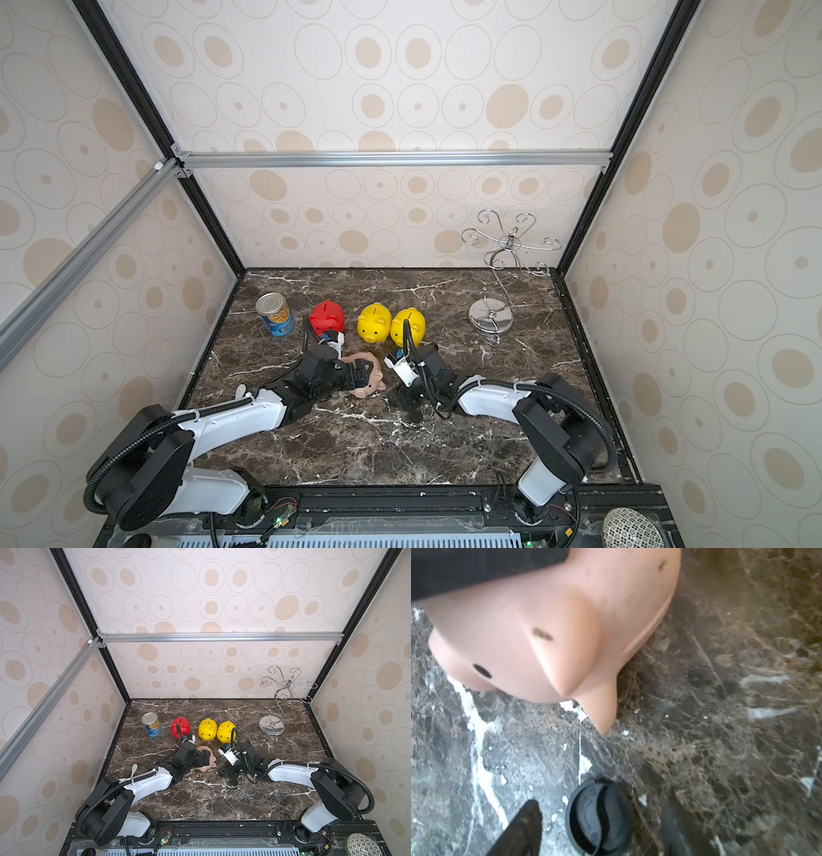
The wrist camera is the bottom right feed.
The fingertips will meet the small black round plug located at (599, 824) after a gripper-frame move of 0.001 meters to the left, 0.039 meters down and 0.022 meters forward.
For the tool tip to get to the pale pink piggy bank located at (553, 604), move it 0.014 meters to the left, 0.072 meters up and 0.010 meters forward.
